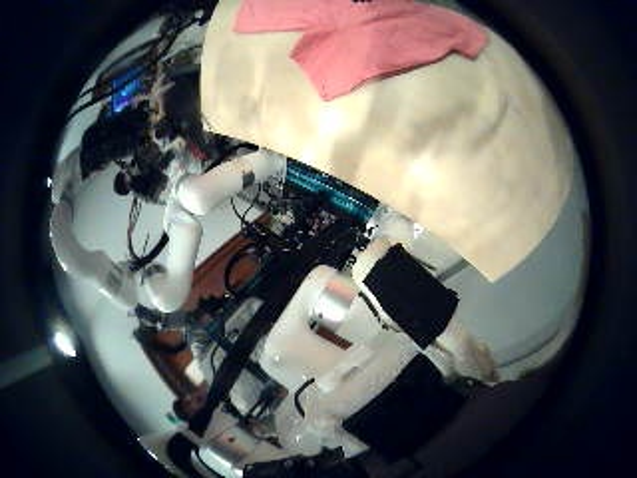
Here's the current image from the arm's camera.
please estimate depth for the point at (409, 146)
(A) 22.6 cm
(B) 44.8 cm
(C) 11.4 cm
A
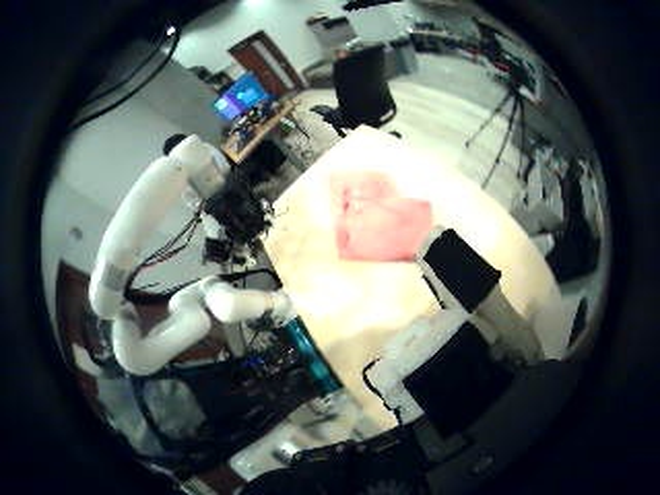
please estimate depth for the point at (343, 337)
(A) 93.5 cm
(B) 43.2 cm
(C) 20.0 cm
B
